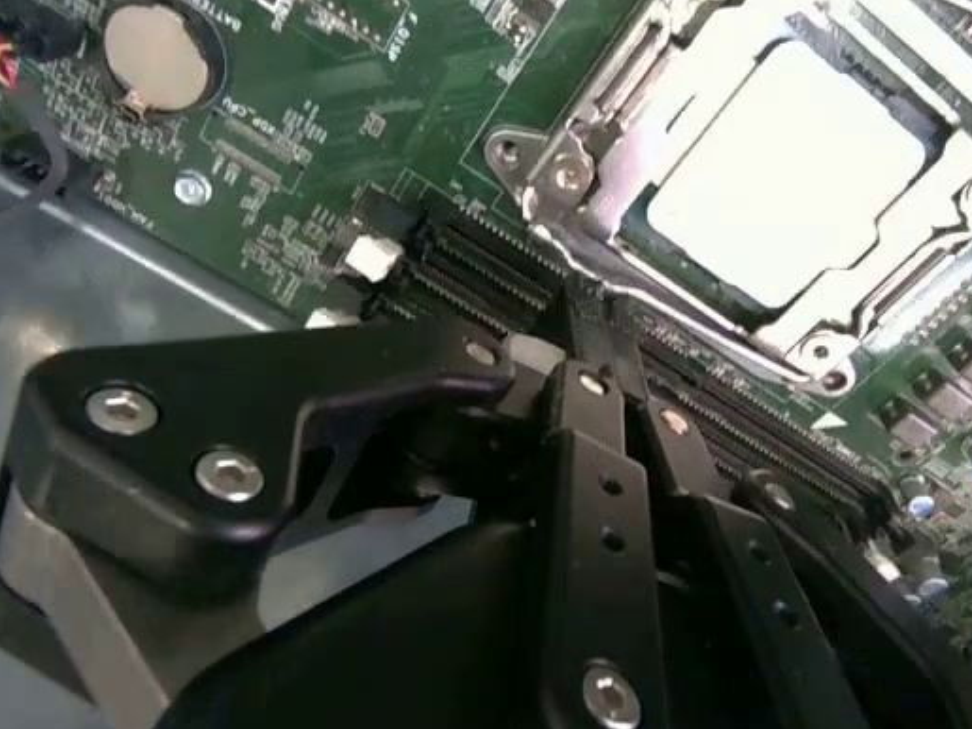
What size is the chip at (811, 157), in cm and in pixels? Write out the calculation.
Actual span ≈ 4.3 cm
Endpoints: (716, 274), (866, 91)
Span in the image = √((866 - 716)² + (274 - 91)²) = 237 px
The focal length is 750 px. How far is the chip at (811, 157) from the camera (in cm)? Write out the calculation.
Distance from the camera = focal length × actual span / span in the image = 750 × 4.3 / 237 = 13.6 cm
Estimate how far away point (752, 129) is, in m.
0.141
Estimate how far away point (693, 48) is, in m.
0.135
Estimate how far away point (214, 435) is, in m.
0.073
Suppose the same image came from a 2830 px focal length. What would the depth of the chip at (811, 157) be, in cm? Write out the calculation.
Distance from the camera = focal length × actual span / span in the image = 2830 × 4.3 / 237 = 51.3 cm
